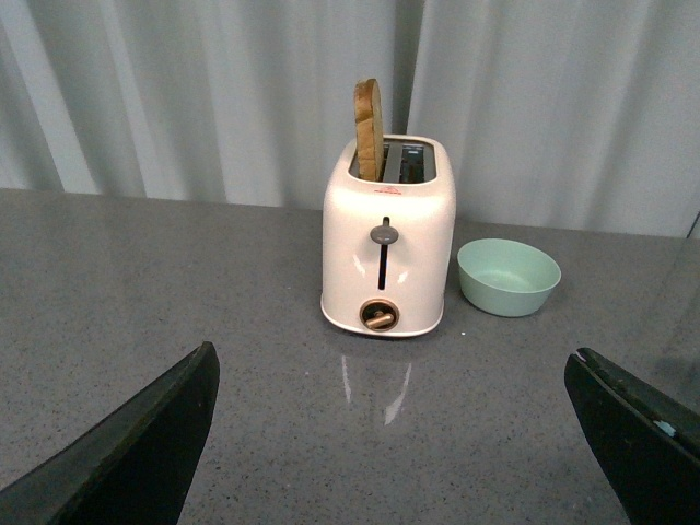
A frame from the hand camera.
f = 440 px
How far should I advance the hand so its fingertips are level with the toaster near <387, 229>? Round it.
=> 26 cm more.
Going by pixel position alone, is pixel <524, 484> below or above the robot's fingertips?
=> In the camera image, pixel <524, 484> is below the robot's fingertips.
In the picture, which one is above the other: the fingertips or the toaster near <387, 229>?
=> In the picture, the toaster near <387, 229> is above the fingertips.
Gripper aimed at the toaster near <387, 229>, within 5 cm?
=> No.
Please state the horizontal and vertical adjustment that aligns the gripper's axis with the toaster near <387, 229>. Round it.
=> It's 2 cm right and 9 cm down in the gripper's frame.
